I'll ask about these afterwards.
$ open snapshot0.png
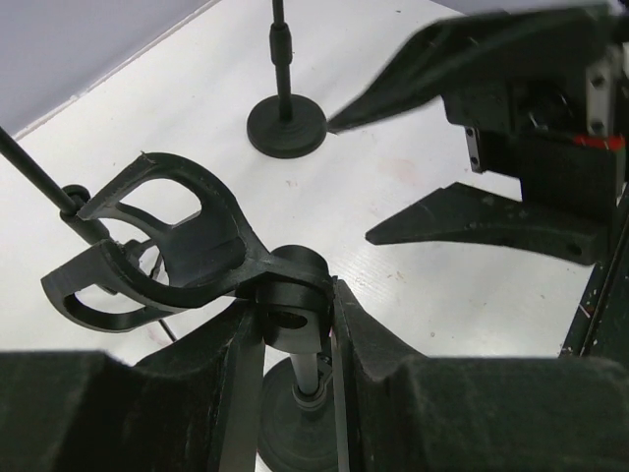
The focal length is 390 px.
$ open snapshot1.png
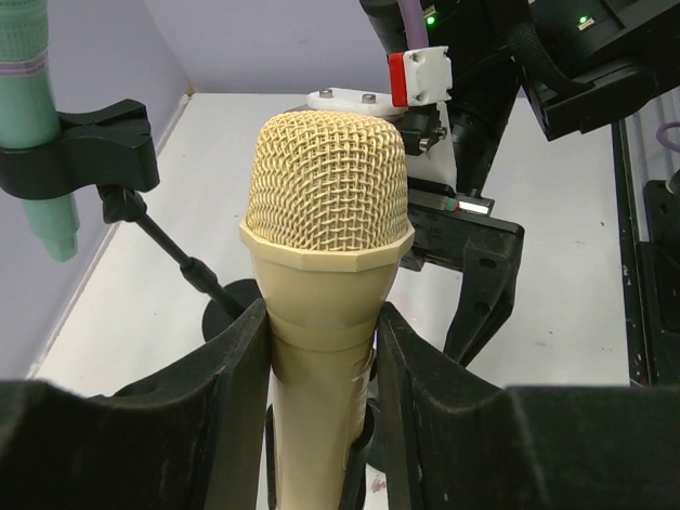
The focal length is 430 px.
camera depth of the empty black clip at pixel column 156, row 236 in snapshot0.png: 0.120 meters
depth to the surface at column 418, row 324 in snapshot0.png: 0.407 meters
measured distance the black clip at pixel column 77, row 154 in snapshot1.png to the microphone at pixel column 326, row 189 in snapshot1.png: 0.236 meters
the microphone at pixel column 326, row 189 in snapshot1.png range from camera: 0.104 meters
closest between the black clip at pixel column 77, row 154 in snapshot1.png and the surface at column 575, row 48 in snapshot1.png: the surface at column 575, row 48 in snapshot1.png
